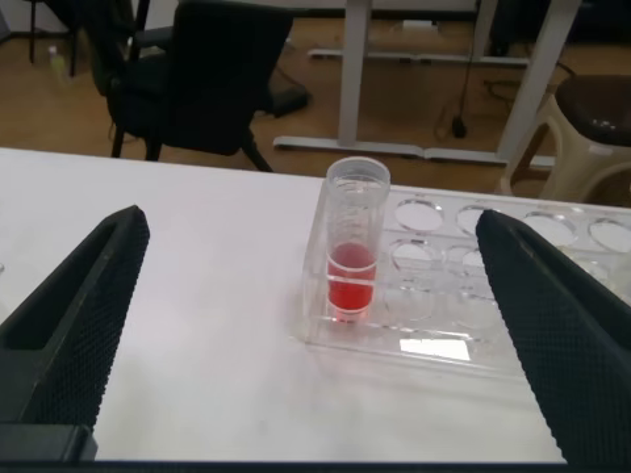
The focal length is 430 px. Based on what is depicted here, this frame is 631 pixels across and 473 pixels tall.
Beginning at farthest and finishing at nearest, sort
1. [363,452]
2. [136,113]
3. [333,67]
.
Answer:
1. [333,67]
2. [136,113]
3. [363,452]

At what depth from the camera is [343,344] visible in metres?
0.279

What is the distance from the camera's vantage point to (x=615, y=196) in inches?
52.97

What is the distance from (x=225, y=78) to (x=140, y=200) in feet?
2.023

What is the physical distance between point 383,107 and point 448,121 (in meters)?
0.300

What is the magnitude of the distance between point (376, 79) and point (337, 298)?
2.134m

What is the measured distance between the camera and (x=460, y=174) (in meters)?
1.622

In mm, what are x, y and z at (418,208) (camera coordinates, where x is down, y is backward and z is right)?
(-18, -273, 64)

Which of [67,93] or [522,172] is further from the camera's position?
[67,93]

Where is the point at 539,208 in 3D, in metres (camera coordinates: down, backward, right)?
(-0.017, -0.275, 0.138)

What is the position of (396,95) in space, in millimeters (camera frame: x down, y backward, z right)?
(-672, -2074, 379)

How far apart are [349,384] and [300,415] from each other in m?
0.035

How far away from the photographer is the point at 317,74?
2.246 meters

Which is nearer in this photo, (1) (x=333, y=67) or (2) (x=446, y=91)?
(2) (x=446, y=91)

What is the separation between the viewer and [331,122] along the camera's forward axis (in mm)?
1898

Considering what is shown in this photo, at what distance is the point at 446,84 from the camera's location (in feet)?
7.079

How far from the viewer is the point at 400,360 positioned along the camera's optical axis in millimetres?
272

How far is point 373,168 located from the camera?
0.209 metres

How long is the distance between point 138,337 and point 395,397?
17.1cm

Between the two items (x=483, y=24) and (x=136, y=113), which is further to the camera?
(x=483, y=24)

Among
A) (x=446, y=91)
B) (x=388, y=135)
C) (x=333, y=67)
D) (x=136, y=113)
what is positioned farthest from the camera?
(x=333, y=67)

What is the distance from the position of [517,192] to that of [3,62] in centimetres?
287.2

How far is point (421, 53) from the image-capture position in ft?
8.025
